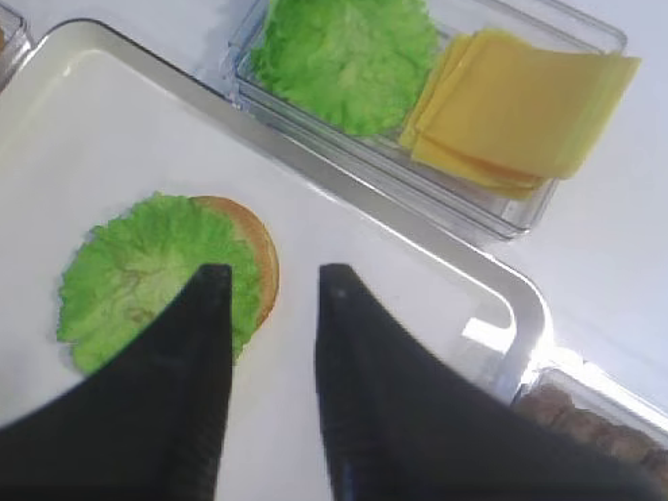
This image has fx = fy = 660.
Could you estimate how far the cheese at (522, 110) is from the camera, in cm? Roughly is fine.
38 cm
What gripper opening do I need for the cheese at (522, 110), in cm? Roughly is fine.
9 cm
